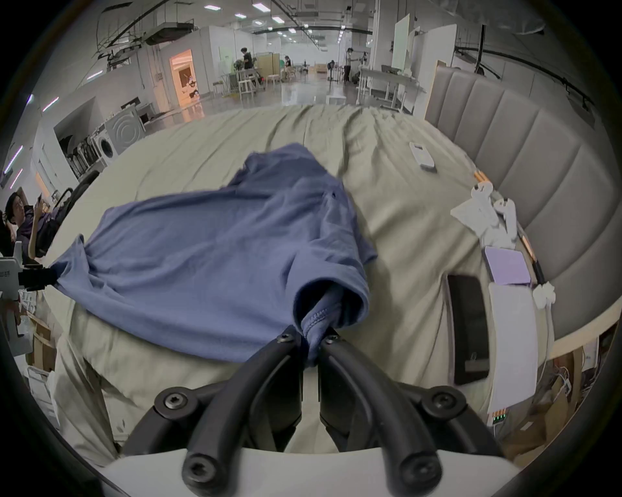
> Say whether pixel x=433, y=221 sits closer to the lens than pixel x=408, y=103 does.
Yes.
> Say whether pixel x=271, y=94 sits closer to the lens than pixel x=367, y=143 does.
No.
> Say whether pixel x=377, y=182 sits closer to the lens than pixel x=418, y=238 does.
No.
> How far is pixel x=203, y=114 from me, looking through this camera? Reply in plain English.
Somewhere near 2847 mm.
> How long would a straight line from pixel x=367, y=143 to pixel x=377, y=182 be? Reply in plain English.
189 mm
